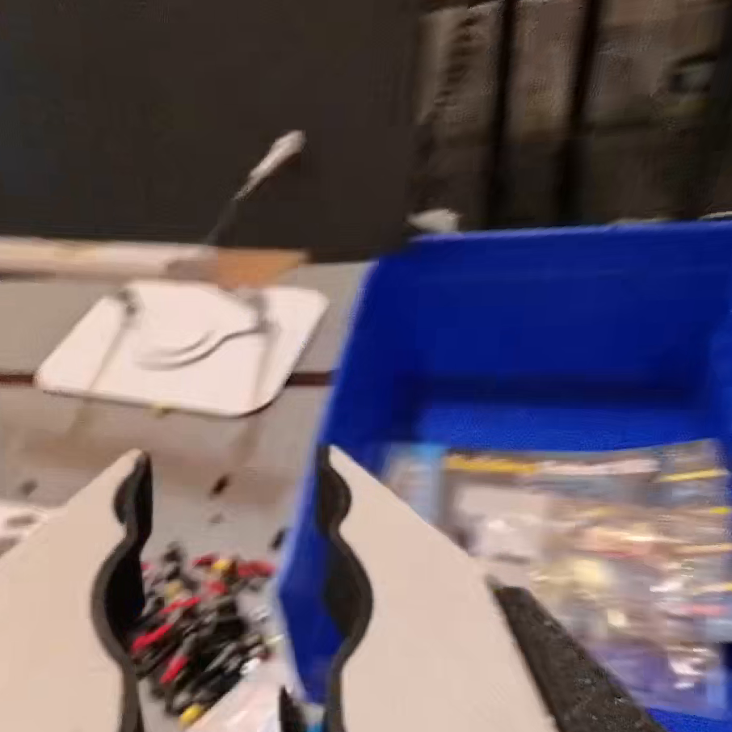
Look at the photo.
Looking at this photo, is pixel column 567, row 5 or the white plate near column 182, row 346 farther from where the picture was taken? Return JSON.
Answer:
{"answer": "pixel column 567, row 5"}
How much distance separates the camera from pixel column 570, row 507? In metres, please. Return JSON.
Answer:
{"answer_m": 0.393}
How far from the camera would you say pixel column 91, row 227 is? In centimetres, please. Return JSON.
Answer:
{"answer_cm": 41.5}
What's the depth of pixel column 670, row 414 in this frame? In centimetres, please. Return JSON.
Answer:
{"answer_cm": 45.9}
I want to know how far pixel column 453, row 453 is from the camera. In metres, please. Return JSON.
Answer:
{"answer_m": 0.435}
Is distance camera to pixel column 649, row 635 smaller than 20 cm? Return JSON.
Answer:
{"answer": false}
